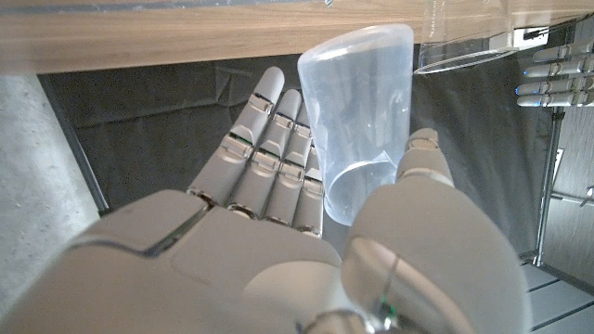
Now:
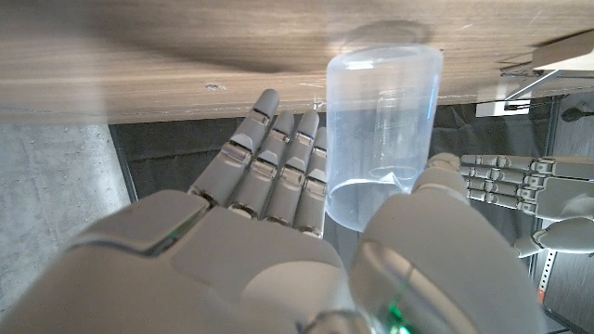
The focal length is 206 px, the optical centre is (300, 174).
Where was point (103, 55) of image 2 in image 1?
out of view
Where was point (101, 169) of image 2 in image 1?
[37, 140]
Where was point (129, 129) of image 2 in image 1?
[70, 82]
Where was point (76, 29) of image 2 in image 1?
out of view
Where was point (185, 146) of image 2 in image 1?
[150, 103]
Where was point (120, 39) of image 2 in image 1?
out of view
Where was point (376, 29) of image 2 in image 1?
out of view
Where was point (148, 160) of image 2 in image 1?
[103, 124]
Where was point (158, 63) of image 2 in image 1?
out of view
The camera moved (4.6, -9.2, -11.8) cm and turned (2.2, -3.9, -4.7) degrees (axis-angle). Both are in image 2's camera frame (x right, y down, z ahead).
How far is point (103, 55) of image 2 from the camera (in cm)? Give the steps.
Match in image 1: out of view, so can't triangulate
Depth ≈ 11.5 cm
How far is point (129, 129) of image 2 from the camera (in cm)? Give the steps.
Match in image 1: (70, 82)
Lens distortion: small, but non-square pixels can throw off triangulation
Depth ≈ 65.6 cm
